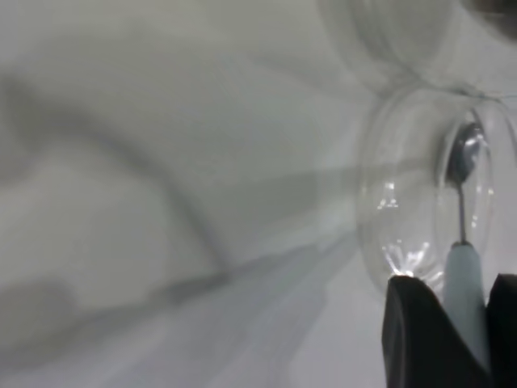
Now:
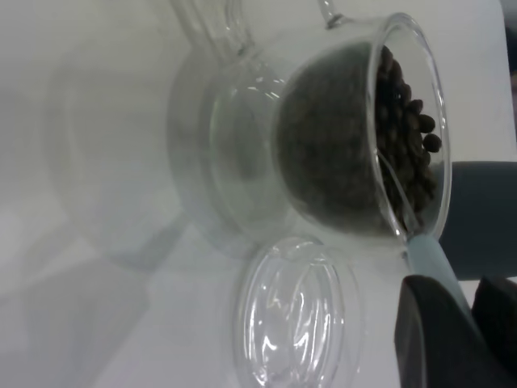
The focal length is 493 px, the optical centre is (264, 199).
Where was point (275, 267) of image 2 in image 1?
[413, 118]
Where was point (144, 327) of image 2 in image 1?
[252, 140]
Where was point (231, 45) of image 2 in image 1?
out of view
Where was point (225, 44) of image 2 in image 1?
out of view
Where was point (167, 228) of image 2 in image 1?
[286, 22]
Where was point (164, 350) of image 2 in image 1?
[274, 176]
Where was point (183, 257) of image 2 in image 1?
[303, 67]
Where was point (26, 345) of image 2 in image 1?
[106, 111]
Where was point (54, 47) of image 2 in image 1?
out of view
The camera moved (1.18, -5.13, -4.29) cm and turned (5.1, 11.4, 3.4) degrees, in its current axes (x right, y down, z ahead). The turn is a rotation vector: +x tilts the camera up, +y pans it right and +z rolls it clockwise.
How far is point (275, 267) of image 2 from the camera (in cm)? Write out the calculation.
In image 1: (413, 118)
Lens distortion: small
Without the rotation = (413, 118) rotated by (-5.1, -11.4, -3.4) degrees = (306, 159)
Shift in y = 159 - 267 = -108 px
Pixels from centre = 159 - 199 = -40 px
Depth = (focal length × move down - pixels from centre × move ahead) / shift = (493 × (-5.13) - (-40) × (-4.29)) / (-108) = (-2529.09 - 171.6) / (-108) = -2700.69 / (-108) = 25.0 cm
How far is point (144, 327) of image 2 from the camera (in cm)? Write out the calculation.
In image 1: (252, 140)
Lens distortion: small
Without the rotation = (252, 140) rotated by (-5.1, -11.4, -3.4) degrees = (150, 187)
Shift in y = 187 - 327 = -140 px
Pixels from centre = 187 - 199 = -12 px
Depth = (focal length × move down - pixels from centre × move ahead) / shift = (493 × (-5.13) - (-12) × (-4.29)) / (-140) = (-2529.09 - 51.48) / (-140) = -2580.57 / (-140) = 18.4 cm
